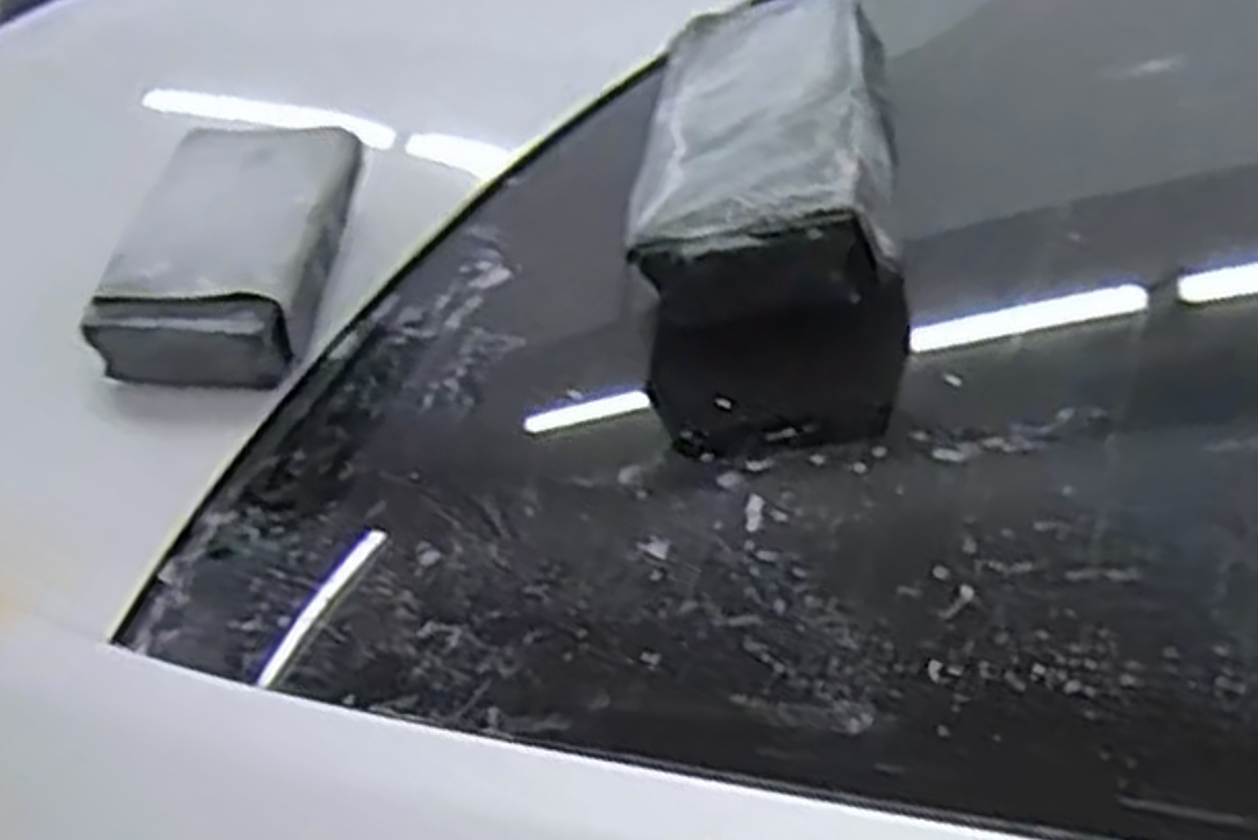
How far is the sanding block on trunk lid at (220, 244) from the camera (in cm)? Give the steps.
Edges: (106, 372), (358, 139)
True size ≈ 13.4 cm
Apparent size = √((358 − 106)² + (372 − 139)²) = 343 px
Focal length ≈ 1460 px
Distance = focal length × true size / apparent size = 1460 × 13.4 / 343 = 57.0 cm
